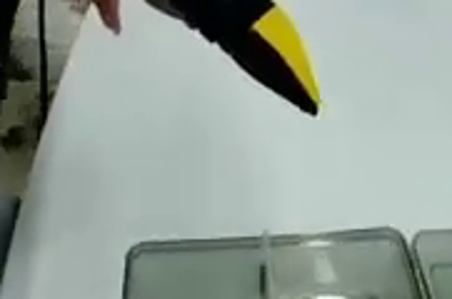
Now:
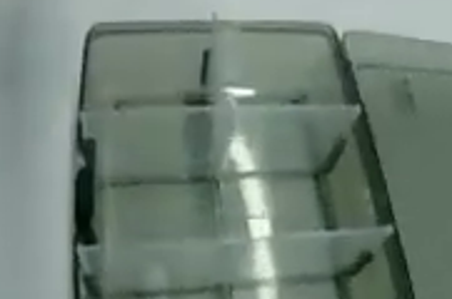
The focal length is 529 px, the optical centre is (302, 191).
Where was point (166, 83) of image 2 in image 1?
[221, 296]
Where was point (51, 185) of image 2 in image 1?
out of view
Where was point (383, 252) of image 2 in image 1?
out of view
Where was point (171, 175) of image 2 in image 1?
out of view
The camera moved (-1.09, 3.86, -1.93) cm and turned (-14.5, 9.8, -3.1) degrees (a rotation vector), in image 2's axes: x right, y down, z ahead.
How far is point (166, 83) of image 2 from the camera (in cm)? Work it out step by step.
Same point in image 1: (221, 296)
Lens distortion: too large to triangulate
Estimated depth ≈ 25.4 cm
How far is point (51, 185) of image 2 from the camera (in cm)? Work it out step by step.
Same point in image 1: out of view, so can't triangulate
Estimated depth ≈ 22.3 cm
